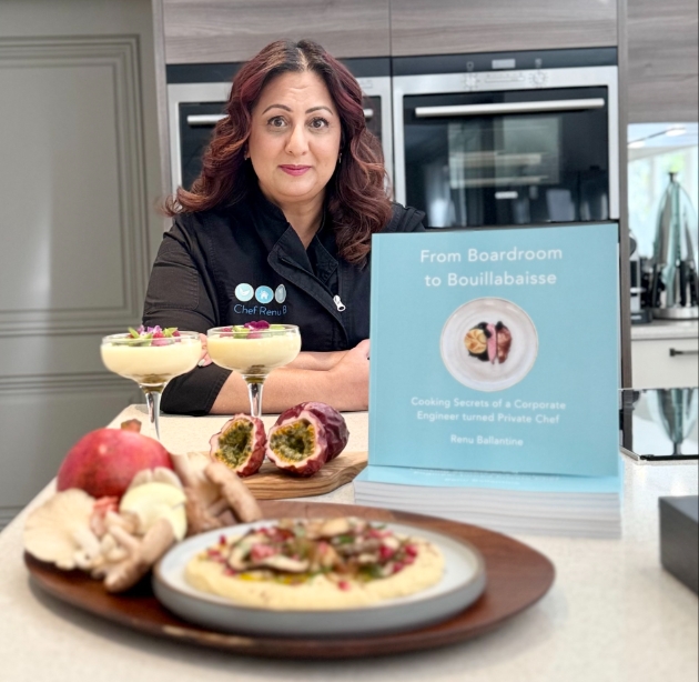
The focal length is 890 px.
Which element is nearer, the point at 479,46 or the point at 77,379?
the point at 479,46

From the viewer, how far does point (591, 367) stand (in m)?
0.86

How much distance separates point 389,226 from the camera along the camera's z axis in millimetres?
2215

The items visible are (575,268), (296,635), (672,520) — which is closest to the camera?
(296,635)

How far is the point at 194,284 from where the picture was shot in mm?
1980

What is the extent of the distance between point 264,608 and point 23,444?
3.57 m

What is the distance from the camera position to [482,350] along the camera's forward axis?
894mm

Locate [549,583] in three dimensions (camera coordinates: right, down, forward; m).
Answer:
(0.15, 0.18, 0.65)

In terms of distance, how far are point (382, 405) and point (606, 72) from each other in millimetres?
2458

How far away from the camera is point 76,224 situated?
12.4 feet

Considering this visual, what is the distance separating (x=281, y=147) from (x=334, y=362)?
561 millimetres

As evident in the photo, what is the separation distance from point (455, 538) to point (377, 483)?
22 centimetres

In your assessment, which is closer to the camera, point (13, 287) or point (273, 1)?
point (273, 1)

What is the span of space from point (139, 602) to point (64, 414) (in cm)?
340

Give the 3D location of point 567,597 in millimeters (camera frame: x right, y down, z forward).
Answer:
(166, 194, 674)

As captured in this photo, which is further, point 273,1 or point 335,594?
point 273,1

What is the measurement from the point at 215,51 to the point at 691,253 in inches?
82.7

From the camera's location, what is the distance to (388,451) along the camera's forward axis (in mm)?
942

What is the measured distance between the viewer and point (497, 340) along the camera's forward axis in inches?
35.0

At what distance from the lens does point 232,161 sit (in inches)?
82.7

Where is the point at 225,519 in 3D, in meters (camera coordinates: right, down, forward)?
(-0.11, 0.16, 0.80)

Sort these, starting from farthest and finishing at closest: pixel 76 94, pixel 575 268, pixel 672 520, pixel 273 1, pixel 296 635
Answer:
pixel 76 94, pixel 273 1, pixel 575 268, pixel 672 520, pixel 296 635

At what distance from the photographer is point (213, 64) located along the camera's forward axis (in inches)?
119
